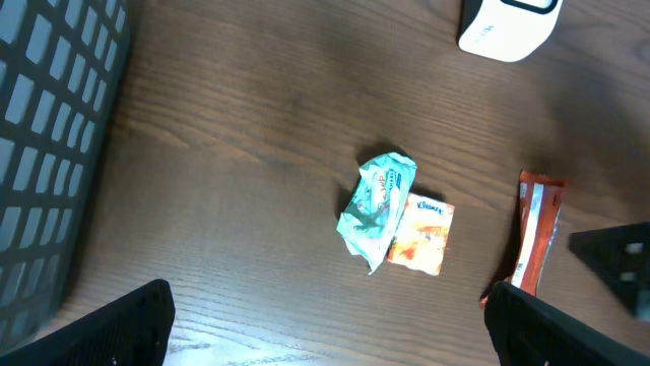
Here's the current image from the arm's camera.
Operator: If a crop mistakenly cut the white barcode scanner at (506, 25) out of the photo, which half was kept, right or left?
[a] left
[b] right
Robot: a
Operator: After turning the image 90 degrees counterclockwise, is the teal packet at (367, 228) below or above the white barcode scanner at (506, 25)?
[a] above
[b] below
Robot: b
